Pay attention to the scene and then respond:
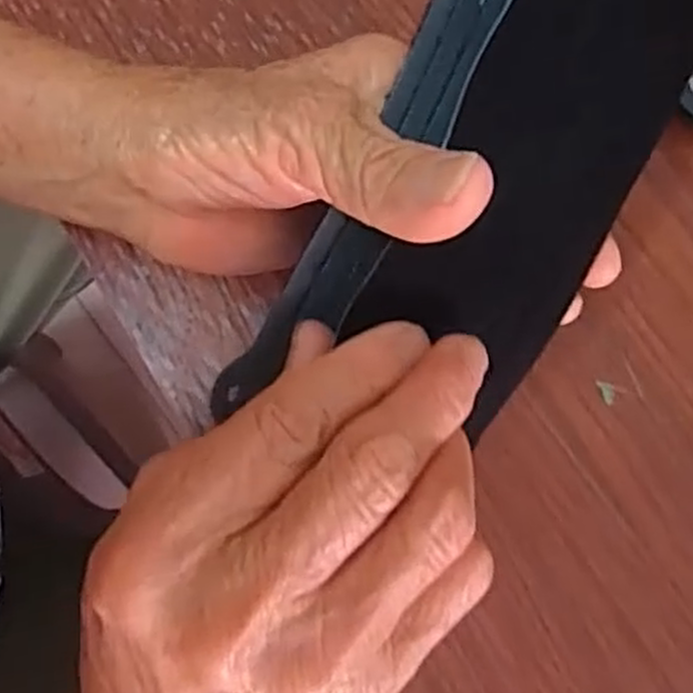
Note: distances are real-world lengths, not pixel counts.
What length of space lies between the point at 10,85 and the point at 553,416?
0.679 ft

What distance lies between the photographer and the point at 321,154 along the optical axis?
18.7cm

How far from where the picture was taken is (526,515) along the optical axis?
289 millimetres

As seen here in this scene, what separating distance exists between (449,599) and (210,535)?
0.182 feet

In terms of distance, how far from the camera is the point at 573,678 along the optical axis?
28.6cm

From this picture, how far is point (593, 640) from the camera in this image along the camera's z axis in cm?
28.7

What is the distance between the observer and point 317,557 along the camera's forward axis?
17.5cm

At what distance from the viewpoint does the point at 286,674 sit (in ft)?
0.57

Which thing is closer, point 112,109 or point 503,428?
point 112,109

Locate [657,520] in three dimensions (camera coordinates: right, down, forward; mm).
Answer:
(109, 58, 292)

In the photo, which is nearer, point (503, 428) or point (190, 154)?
point (190, 154)

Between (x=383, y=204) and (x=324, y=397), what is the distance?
1.83 inches

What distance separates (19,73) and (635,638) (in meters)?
0.27

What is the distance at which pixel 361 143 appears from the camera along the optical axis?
0.18m

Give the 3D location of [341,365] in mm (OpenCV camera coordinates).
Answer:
(-1, 3, 196)

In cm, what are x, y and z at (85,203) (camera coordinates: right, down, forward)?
(-7.5, -4.2, 22.8)

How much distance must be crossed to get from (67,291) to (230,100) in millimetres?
293

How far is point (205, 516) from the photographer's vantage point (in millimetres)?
176

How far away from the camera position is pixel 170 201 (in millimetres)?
211

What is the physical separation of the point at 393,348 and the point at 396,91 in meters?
0.07
